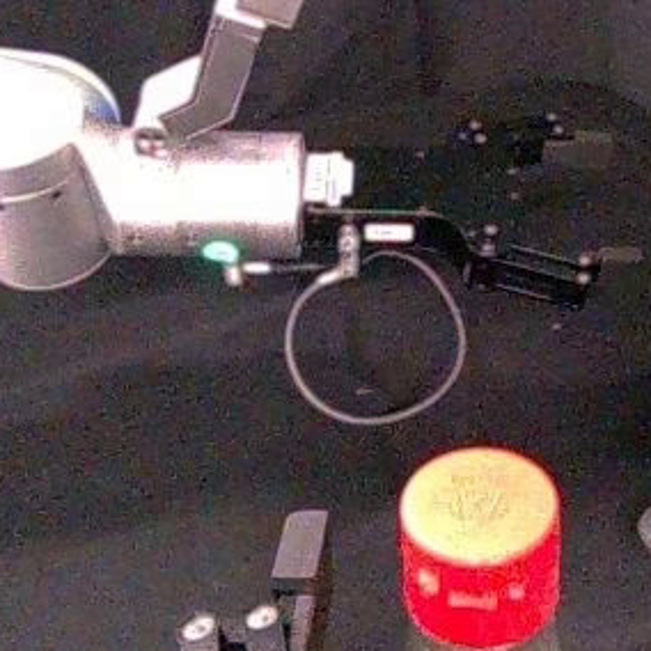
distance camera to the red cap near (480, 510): 0.161 m
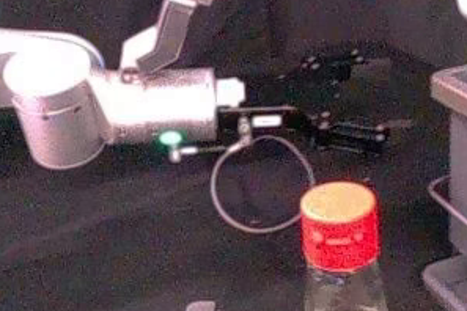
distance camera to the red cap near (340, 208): 0.234 m
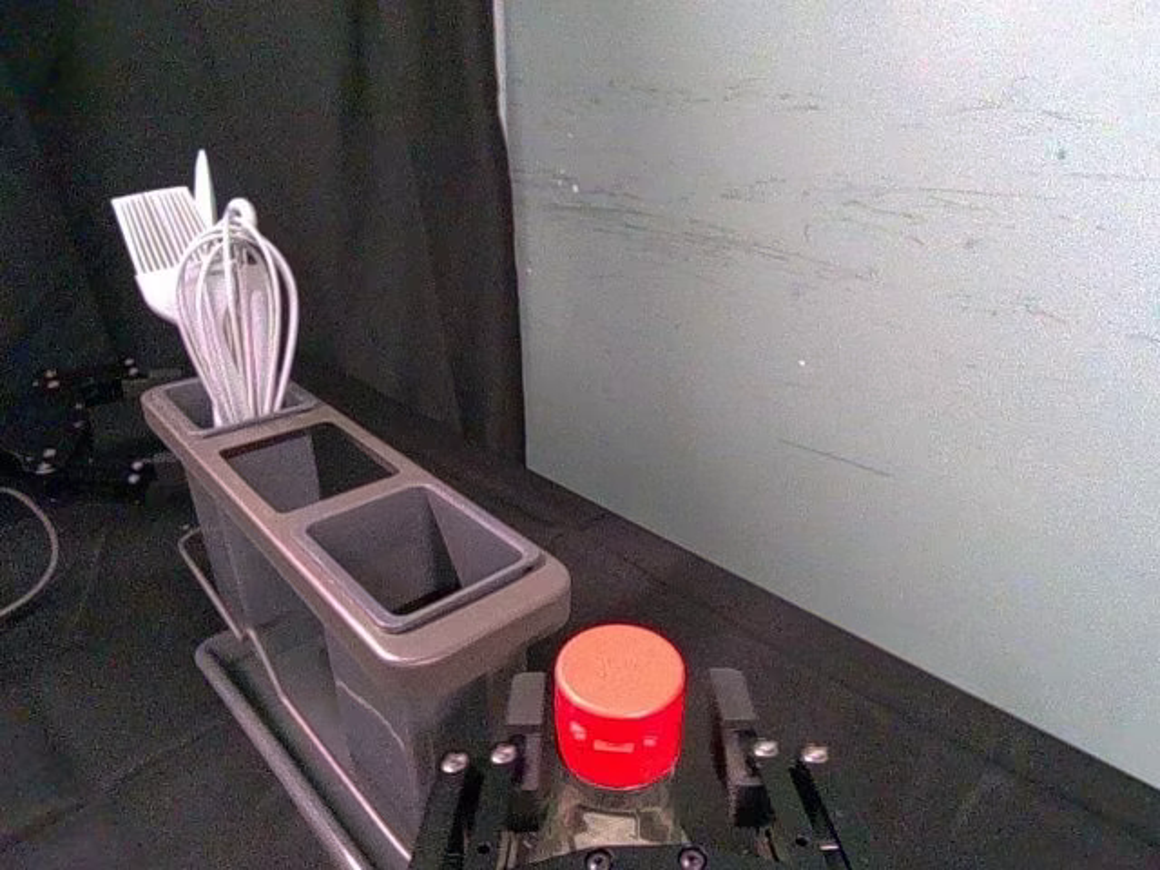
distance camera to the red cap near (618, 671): 0.150 m
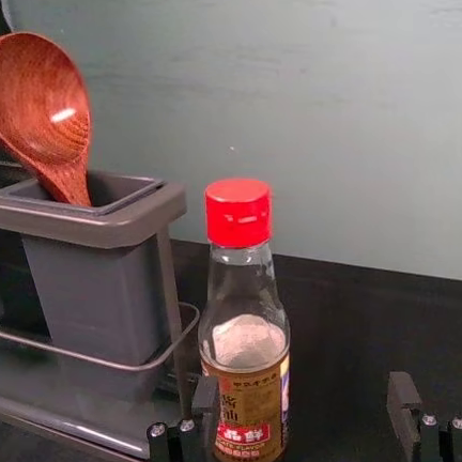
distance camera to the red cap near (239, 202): 0.172 m
